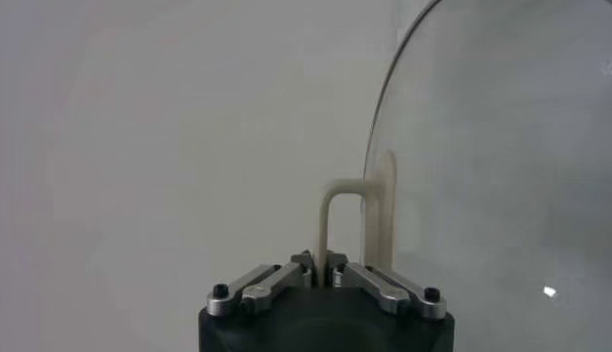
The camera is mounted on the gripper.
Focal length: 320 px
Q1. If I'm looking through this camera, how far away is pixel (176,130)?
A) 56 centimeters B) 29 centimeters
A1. A) 56 centimeters

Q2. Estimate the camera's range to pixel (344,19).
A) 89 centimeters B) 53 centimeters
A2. B) 53 centimeters

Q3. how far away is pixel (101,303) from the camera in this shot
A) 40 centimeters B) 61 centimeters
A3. B) 61 centimeters

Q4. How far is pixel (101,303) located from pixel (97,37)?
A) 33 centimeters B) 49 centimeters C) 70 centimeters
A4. B) 49 centimeters

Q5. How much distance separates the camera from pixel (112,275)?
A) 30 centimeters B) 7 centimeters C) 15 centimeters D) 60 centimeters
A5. D) 60 centimeters

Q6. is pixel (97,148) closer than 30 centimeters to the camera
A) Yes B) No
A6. B) No

